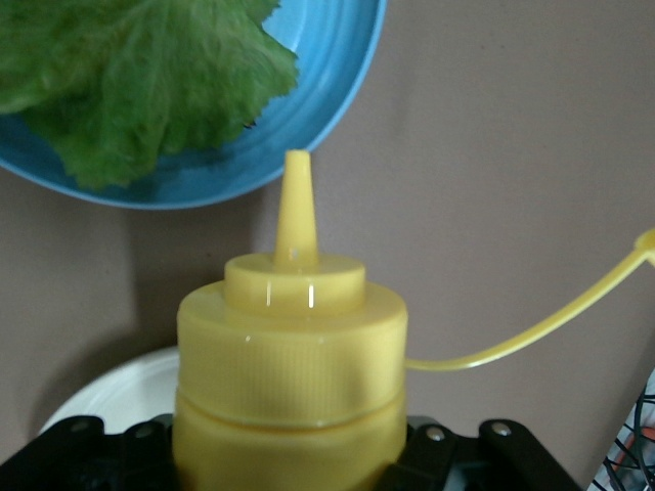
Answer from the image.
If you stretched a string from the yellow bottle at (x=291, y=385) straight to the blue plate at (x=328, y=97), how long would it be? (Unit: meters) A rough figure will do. 0.15 meters
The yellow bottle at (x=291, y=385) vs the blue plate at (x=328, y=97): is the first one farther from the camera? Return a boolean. False
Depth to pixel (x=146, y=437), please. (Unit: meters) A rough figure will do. 0.11 meters
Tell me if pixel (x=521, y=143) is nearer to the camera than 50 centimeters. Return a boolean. True
